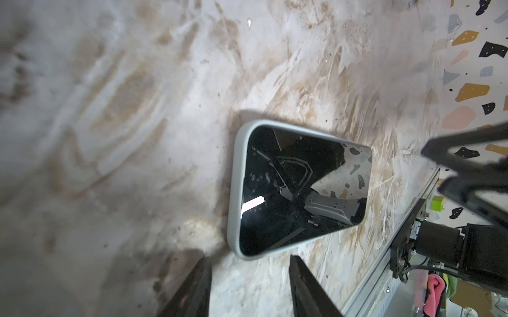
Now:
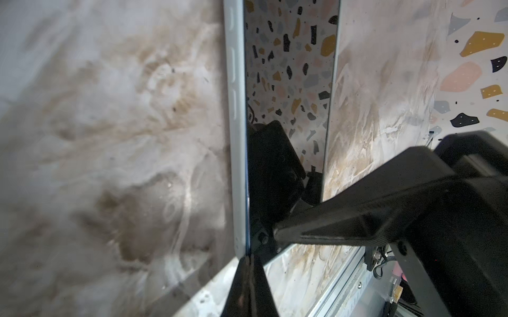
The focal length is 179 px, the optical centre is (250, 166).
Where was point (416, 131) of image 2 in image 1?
[425, 159]
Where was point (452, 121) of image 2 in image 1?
[455, 154]
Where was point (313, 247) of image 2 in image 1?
[356, 232]
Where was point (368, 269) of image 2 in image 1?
[394, 275]
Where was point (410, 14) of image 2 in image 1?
[414, 70]
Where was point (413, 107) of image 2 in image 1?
[421, 137]
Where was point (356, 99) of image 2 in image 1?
[382, 124]
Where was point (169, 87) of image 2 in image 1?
[305, 105]
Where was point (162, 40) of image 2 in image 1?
[306, 84]
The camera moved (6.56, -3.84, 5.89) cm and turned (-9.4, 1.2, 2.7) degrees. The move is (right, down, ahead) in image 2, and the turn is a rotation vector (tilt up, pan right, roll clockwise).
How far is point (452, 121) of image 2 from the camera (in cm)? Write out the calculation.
Same point in image 1: (455, 154)
Lens distortion: small
With the camera's turn undone = (455, 154) rotated by (9.4, -1.2, -2.7) degrees = (451, 115)
Parallax in y = 115 - 121 = -6 px, too small to triangulate
Estimated depth ≈ 44.0 cm
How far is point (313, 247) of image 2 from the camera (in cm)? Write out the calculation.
Same point in image 1: (356, 232)
Lens distortion: small, but non-square pixels can throw off triangulation
Estimated depth ≈ 16.4 cm
